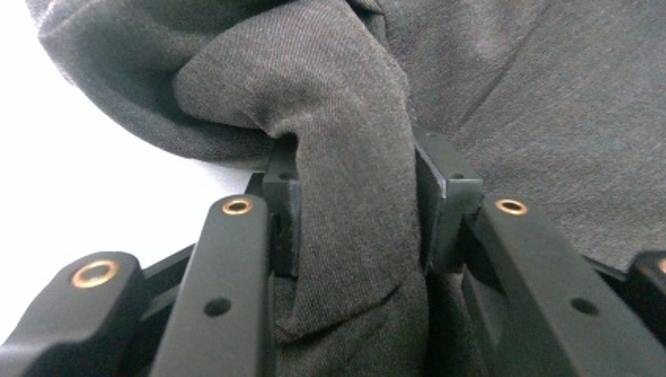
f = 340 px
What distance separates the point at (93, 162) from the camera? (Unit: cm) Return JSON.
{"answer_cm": 12.9}
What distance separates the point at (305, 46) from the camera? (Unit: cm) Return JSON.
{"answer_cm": 8.3}
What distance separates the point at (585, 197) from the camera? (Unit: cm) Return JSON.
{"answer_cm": 13.8}
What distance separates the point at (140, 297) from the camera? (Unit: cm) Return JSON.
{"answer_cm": 6.4}
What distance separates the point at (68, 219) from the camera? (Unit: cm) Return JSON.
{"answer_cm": 12.0}
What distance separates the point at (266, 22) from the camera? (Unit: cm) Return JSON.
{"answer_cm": 8.5}
